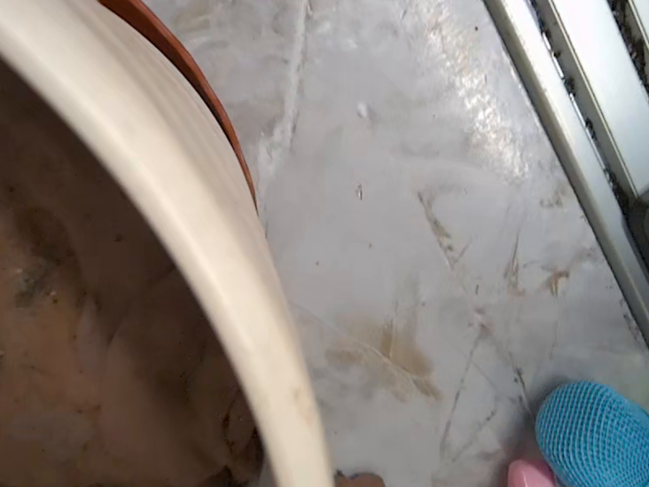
Tell me how far into the scene point (382, 43) sits, measured from the camera. I need it in centimeters. Format: JSON Answer: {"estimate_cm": 23.2}
Can you tell how far point (587, 253) is from the camera? I need it in centimeters. Format: JSON Answer: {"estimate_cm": 26.7}
Find the distance between point (64, 325) and the camera. I need it in centimeters. Format: JSON Answer: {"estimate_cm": 10.8}
Is the distance from the camera to point (338, 23) smaller than the distance from the camera to point (462, 337)? Format: JSON Answer: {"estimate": true}
I'd like the distance from the camera to point (525, 245). I need it in centimeters. Format: JSON Answer: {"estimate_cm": 26.2}
What is the distance between the camera and point (495, 192)? I need it in centimeters. Format: JSON Answer: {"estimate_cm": 25.4}
Straight-line distance, point (495, 192) to point (587, 253)? I need it in centimeters. Format: JSON Answer: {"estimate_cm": 5.2}
